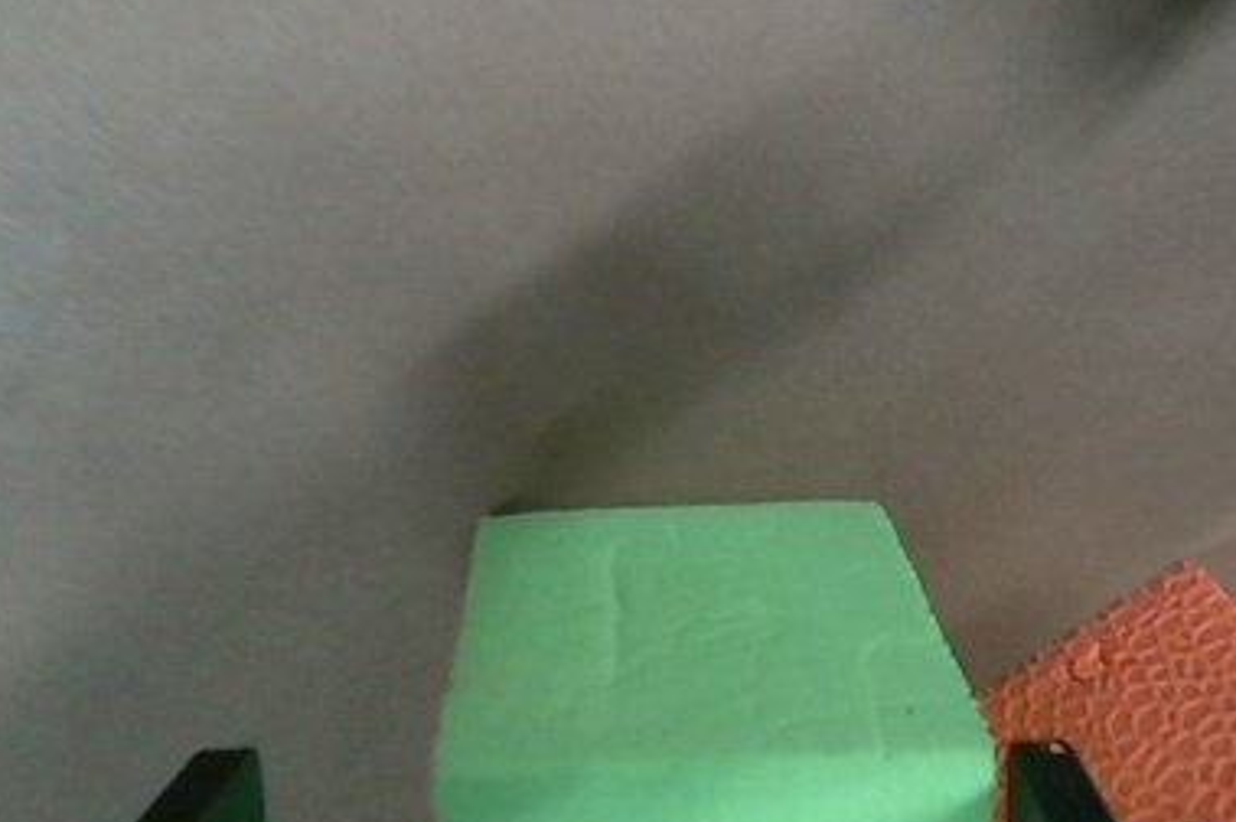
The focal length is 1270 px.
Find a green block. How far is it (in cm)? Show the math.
Pixel: (709, 777)
Endpoints: (438, 791), (989, 791)
Span in pixels = 989 - 438 = 551 px
True span ~ 5.6 cm
Depth = focal length * true span / span in pixels = 1270 * 5.6 / 551 = 12.9 cm
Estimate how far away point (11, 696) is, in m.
0.188
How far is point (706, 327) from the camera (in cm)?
17.9
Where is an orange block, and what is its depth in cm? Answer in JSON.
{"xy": [1231, 777], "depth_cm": 16.4}
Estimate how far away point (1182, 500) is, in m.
0.194
